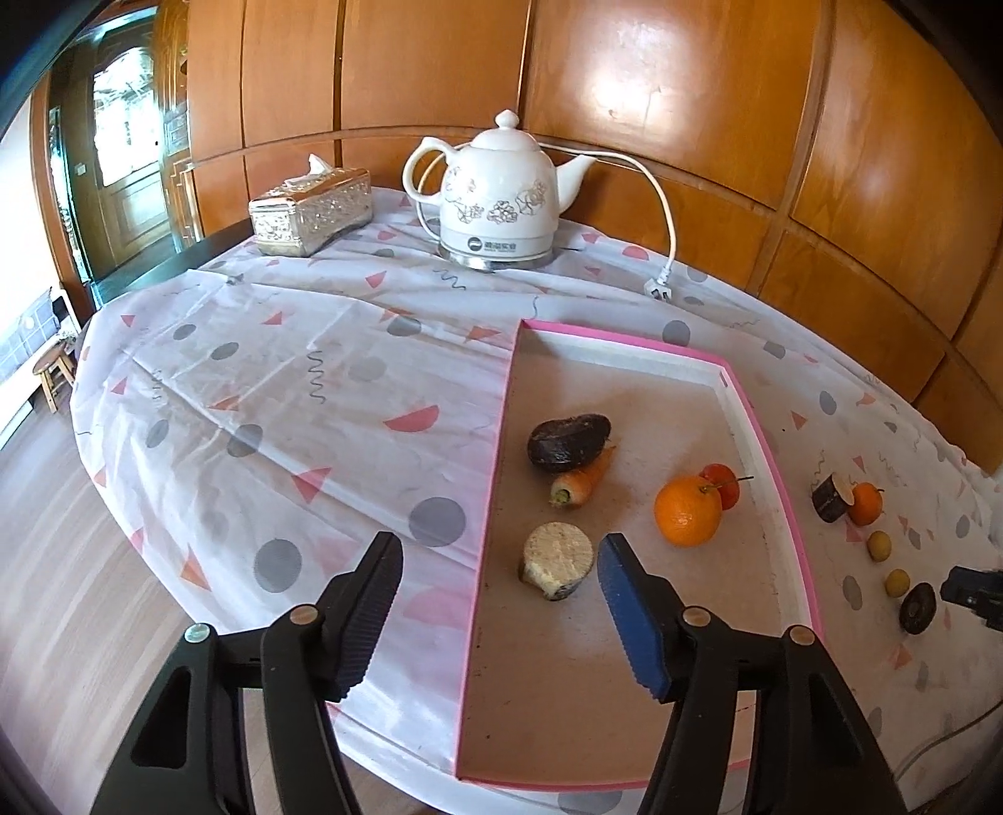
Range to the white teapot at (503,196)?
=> Around 36.3 centimetres.
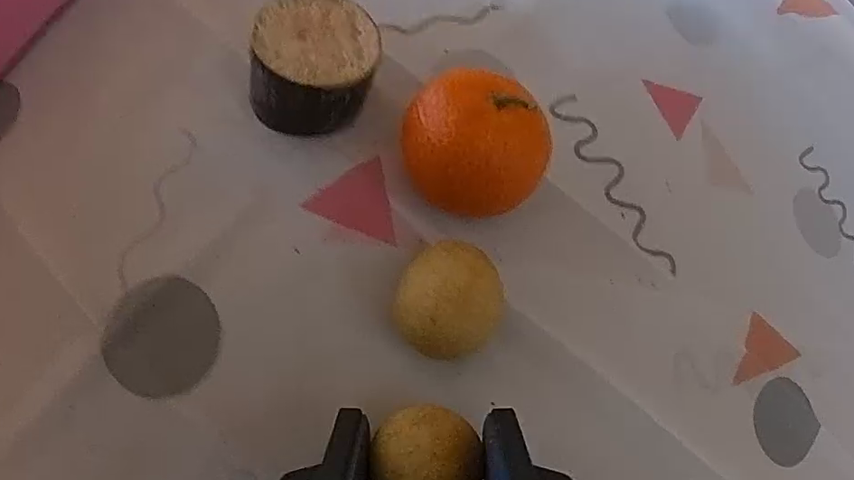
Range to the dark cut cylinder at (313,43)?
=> Around 13.5 centimetres.
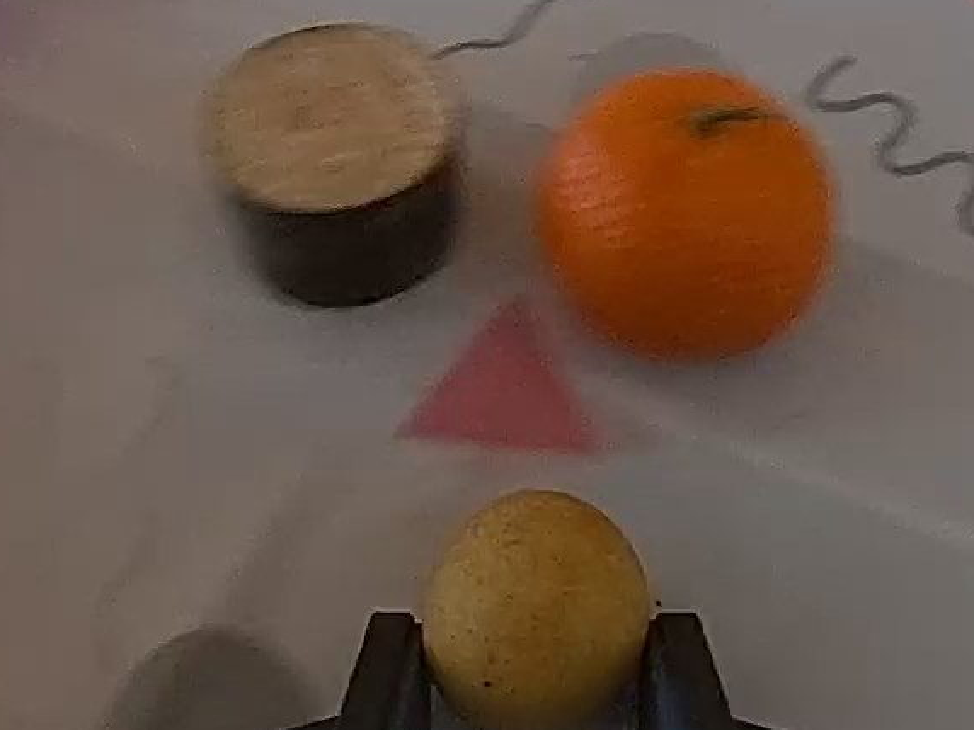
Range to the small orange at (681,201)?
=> Around 12.5 centimetres.
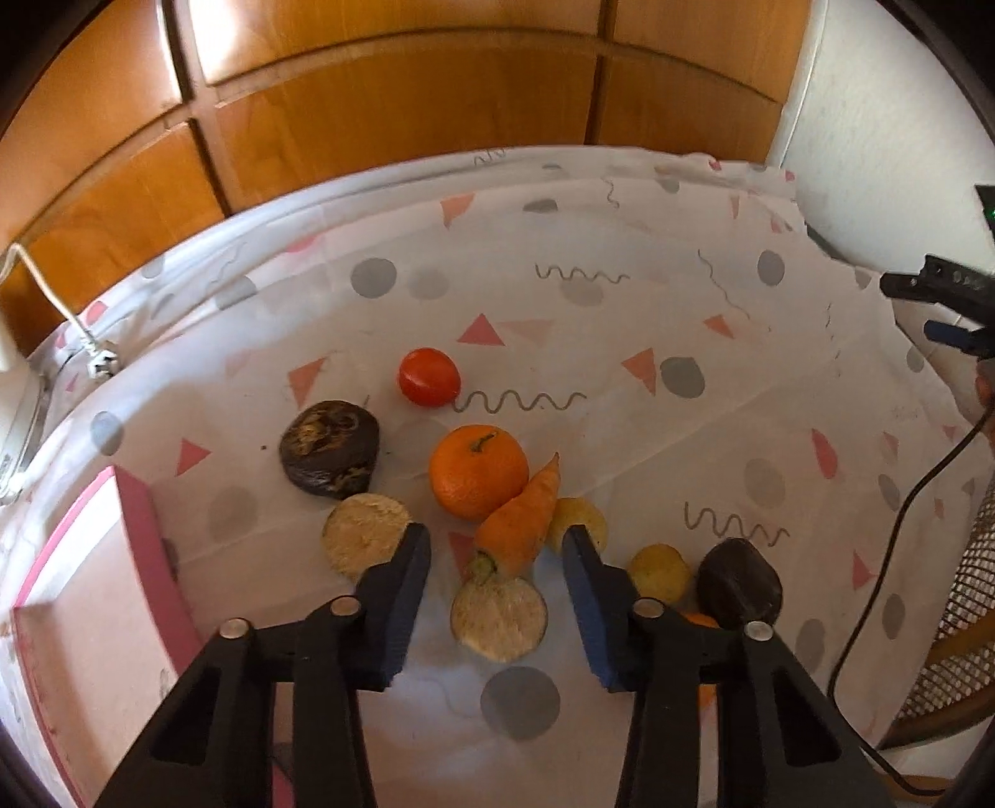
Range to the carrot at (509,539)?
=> Around 12.2 centimetres.
